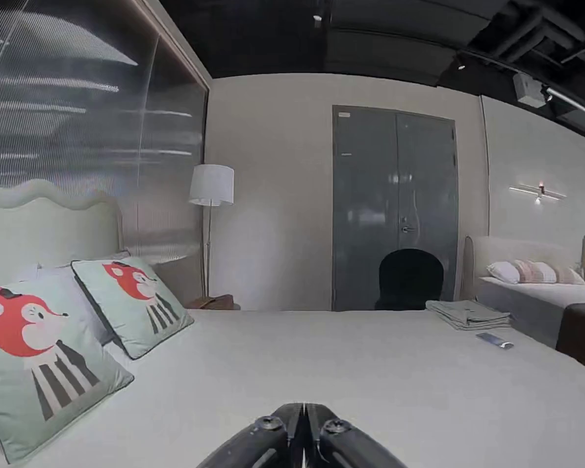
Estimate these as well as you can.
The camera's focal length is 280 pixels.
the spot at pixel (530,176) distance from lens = 274 centimeters
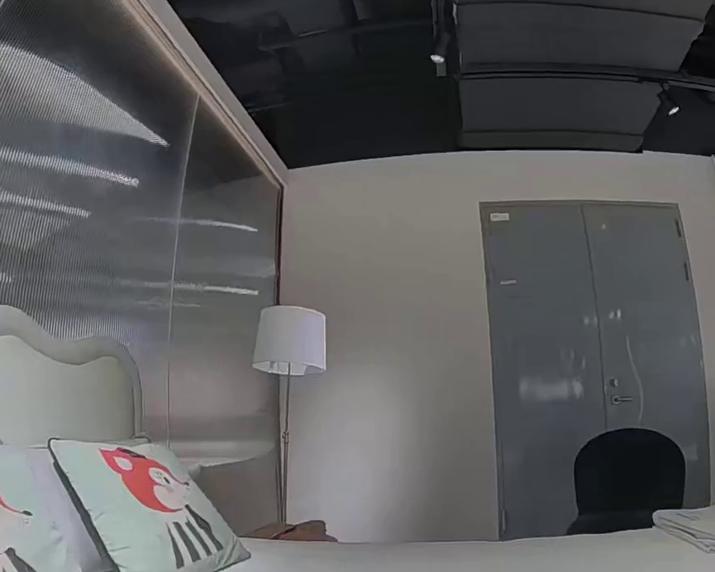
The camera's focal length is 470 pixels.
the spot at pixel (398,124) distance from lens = 346 centimeters
